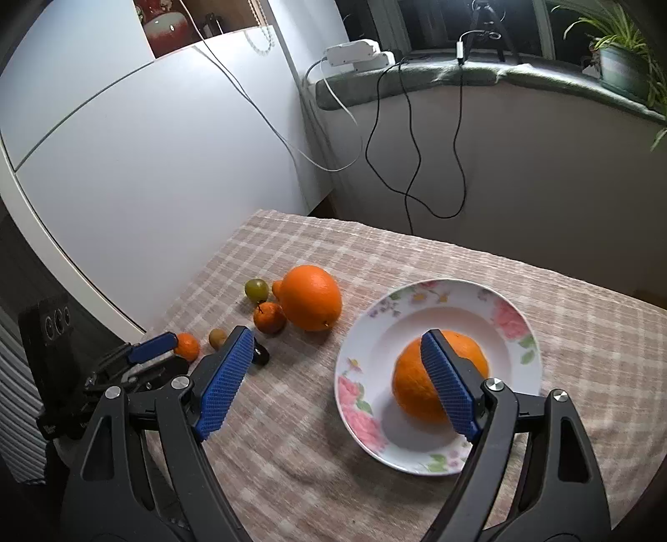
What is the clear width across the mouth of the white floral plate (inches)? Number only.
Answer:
7
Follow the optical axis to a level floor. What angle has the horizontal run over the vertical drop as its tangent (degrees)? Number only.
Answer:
46
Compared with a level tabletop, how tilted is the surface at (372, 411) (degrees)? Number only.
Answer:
34
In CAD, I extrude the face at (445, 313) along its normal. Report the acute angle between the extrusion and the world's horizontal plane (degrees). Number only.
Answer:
58
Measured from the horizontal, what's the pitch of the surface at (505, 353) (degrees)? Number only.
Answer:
31
